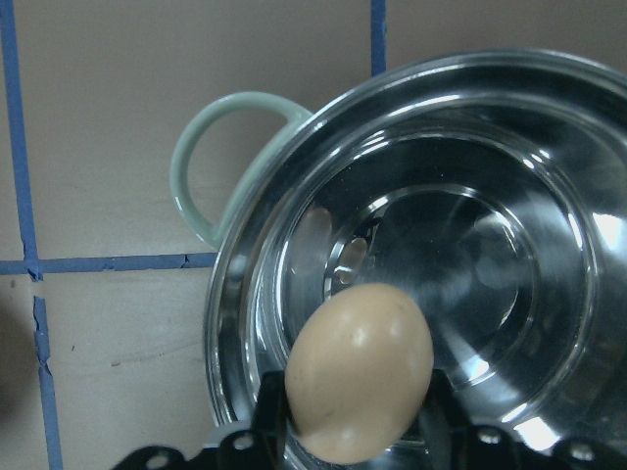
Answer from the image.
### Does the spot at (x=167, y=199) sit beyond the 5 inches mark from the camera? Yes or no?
yes

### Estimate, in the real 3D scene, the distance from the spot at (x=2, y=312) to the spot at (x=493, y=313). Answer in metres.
about 0.327 metres

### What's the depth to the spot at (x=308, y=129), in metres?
about 0.172 metres

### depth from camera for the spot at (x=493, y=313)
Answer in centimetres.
about 27.6 centimetres

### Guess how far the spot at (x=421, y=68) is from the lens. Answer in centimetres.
about 17.1 centimetres

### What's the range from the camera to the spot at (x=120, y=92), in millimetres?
about 294 millimetres

